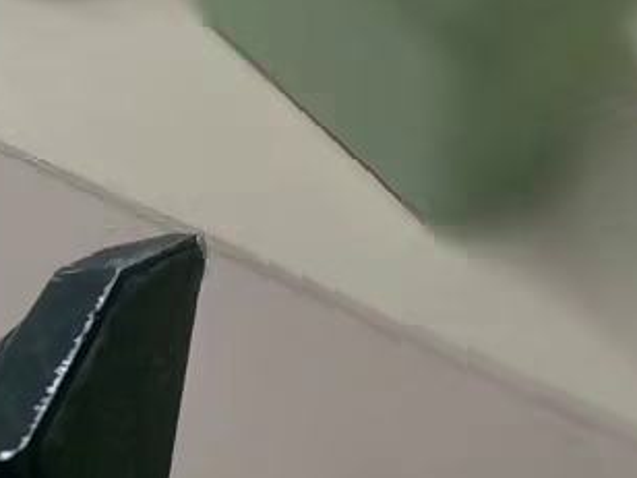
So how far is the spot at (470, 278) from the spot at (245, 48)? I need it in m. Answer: About 0.187m
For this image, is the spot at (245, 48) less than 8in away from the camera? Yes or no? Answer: No
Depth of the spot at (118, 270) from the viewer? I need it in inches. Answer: About 3.1in
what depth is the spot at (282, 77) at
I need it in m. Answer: About 0.430m
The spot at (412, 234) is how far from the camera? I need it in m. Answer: About 0.373m
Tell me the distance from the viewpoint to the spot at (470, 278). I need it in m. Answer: About 0.357m
